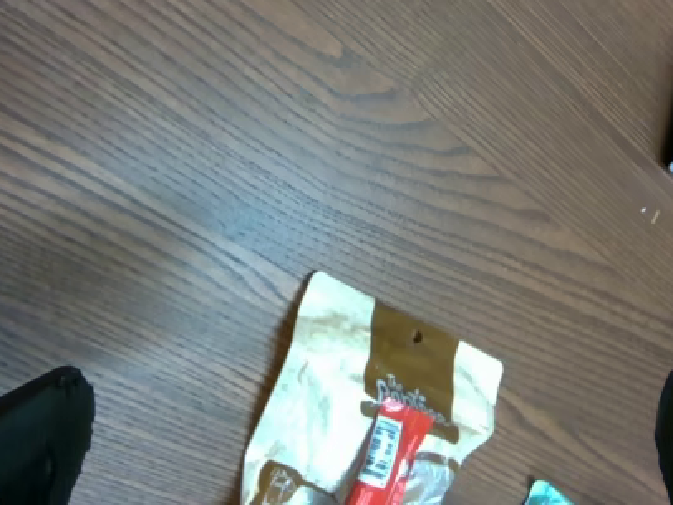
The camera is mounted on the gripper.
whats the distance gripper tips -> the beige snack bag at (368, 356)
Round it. Something like 20 centimetres.
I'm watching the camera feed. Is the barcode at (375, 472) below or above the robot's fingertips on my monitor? The barcode at (375, 472) appears below the robot's fingertips in the camera image.
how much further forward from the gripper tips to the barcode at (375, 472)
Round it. About 11 centimetres, forward only.
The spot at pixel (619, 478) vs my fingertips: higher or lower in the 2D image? In the 2D image, the spot at pixel (619, 478) appears lower than the fingertips.
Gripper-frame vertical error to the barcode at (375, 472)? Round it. Shift 17 centimetres down.
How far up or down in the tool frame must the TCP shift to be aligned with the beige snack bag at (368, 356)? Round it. The gripper should go 12 centimetres down.
